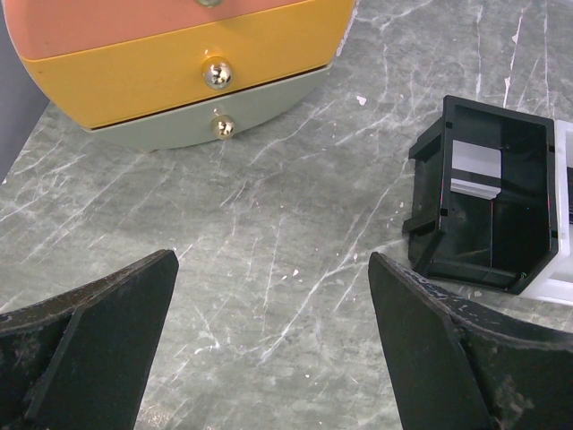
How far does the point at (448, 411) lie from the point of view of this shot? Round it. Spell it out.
nine centimetres
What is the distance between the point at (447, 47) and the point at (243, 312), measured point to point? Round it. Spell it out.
forty-two centimetres
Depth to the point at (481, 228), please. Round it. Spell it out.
forty centimetres
